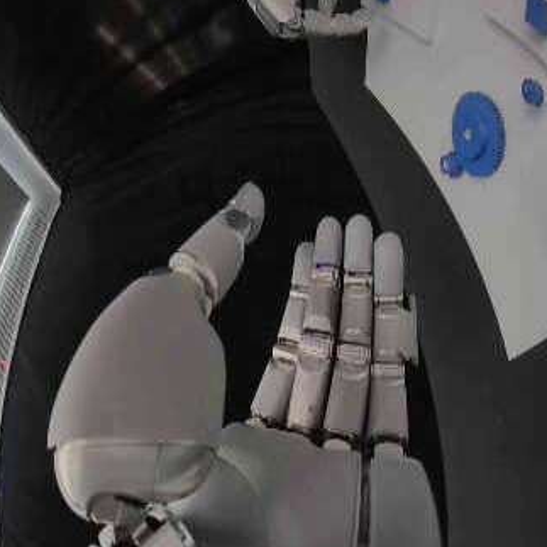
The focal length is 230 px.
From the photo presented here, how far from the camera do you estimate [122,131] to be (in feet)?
3.433

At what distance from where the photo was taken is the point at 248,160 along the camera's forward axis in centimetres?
93.0

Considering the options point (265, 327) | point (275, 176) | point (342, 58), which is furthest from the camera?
point (275, 176)

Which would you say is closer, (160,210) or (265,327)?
(265,327)

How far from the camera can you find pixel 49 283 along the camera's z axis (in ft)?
2.781

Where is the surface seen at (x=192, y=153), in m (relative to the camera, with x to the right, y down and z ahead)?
(-0.374, -0.466, 1.006)

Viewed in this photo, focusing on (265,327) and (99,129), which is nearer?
(265,327)

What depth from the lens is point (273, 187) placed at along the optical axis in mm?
855

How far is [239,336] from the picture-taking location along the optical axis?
644mm

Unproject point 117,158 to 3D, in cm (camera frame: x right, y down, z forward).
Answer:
(-91.1, -57.8, 112.5)

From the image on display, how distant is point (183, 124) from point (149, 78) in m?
0.275

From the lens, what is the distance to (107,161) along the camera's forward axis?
3.728 feet

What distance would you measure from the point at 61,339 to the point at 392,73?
1.261 meters

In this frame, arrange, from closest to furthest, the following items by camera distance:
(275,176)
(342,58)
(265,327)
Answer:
(342,58) < (265,327) < (275,176)

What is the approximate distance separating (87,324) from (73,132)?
3.073 feet

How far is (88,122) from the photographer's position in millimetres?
926

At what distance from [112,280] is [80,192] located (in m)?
0.752

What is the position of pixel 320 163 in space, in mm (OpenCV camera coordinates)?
(192, -346, 877)

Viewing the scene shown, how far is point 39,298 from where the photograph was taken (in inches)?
32.30

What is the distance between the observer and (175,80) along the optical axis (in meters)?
0.961

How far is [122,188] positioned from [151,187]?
205 mm

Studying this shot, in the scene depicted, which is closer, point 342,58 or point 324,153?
point 342,58

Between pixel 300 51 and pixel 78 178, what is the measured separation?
147.8cm
